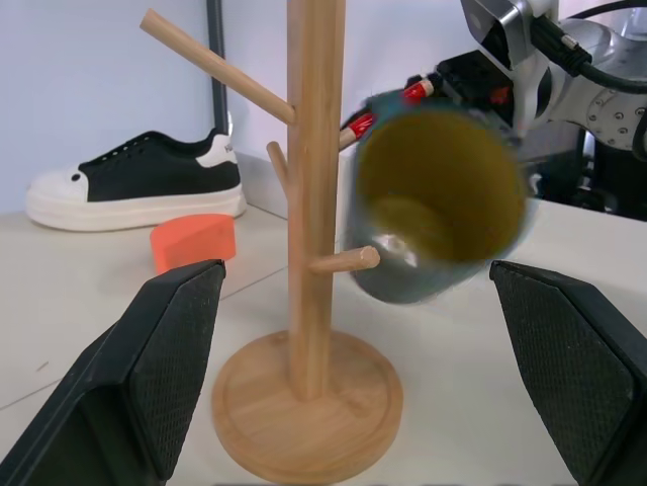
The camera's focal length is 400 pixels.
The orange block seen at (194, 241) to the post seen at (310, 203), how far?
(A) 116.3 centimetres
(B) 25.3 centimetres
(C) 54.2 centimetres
B
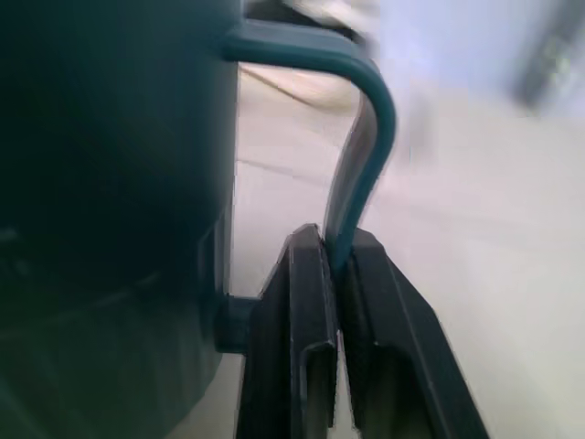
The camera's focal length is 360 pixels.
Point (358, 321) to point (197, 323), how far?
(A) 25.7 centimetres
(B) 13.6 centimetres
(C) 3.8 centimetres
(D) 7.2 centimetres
C
